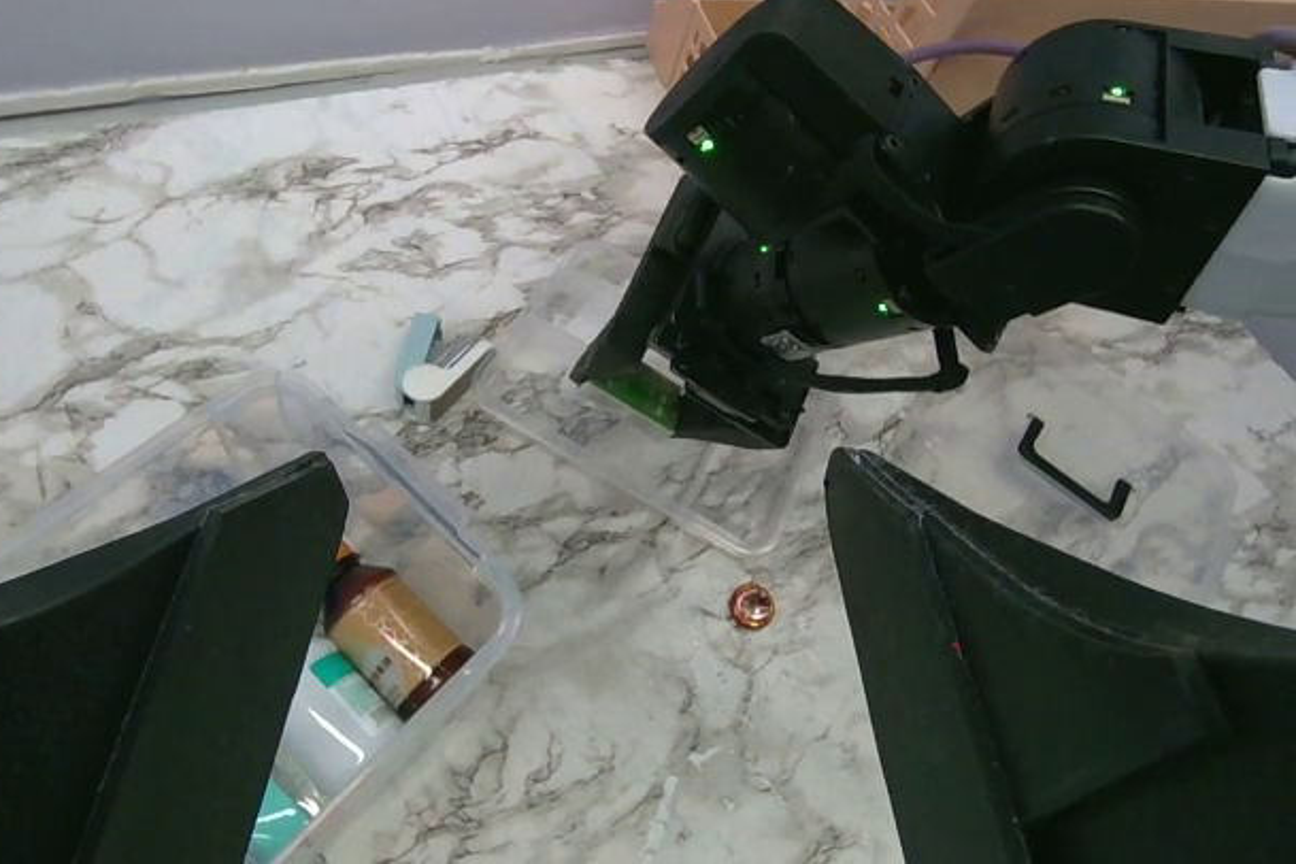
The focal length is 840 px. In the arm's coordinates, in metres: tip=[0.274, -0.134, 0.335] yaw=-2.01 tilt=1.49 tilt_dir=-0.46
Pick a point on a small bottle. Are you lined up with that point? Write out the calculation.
Small bottle: pixel (405, 650)
Spot straight below the gripper: (473, 773)
Error right in the image: about -0.038 m
Error up in the image: about 0.044 m
Image right, in the arm's axes = (cos(yaw), sin(yaw)) = (cos(-2.01), sin(-2.01)) = (-0.425, -0.905)
Image up, in the arm's axes = (-sin(yaw), cos(yaw)) = (0.905, -0.425)
Move = error right * image right + error up * image up = -0.038 * (-0.425, -0.905) + 0.044 * (0.905, -0.425) = (0.056, 0.016) m
Goal = tip + move = (0.274, -0.134) + (0.056, 0.016) = (0.330, -0.118) m
Length of the move = sqrt(0.056^2 + 0.016^2) = 0.058 m
Lined up (within 0.02 m)? 0.058 >= 0.02, so no
